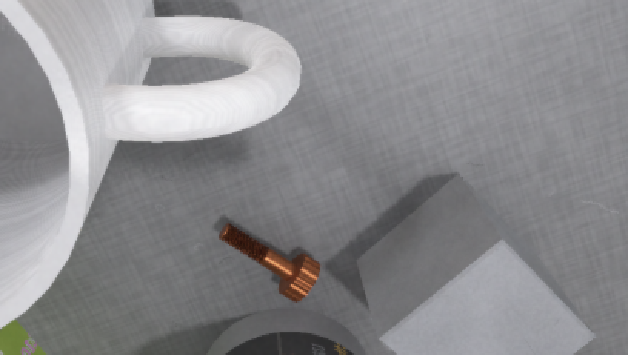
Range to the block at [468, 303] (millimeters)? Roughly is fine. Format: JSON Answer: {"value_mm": 225}
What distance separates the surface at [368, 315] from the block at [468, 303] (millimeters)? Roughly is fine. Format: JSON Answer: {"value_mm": 61}
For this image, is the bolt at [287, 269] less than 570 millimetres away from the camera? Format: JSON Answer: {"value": true}
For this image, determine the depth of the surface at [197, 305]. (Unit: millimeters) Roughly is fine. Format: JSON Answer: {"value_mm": 274}
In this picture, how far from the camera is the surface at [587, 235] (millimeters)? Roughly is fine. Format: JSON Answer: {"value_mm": 276}
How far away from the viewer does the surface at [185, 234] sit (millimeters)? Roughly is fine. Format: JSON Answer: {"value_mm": 265}
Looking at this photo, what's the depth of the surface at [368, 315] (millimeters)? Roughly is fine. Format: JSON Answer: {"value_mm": 280}
